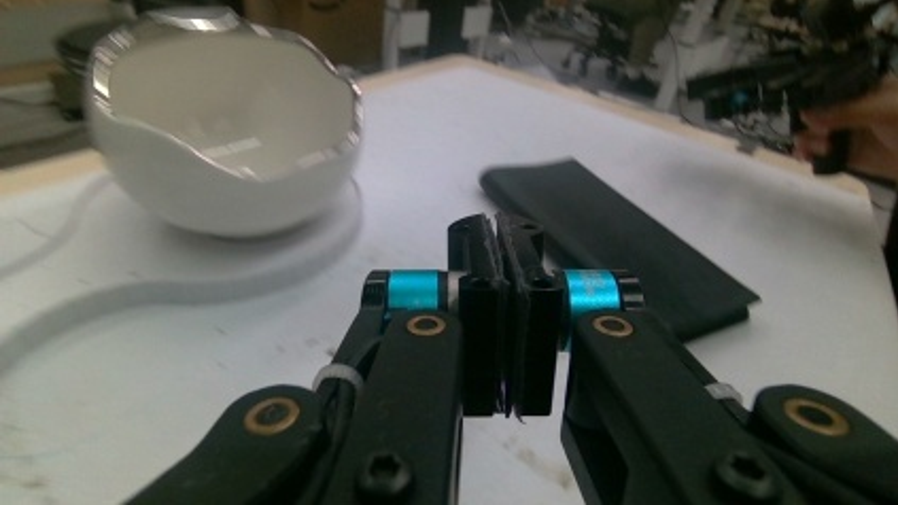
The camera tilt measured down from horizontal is 37°.
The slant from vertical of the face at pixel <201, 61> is 18°.
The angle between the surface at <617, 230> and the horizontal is 0°.
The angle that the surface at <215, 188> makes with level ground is 83°.
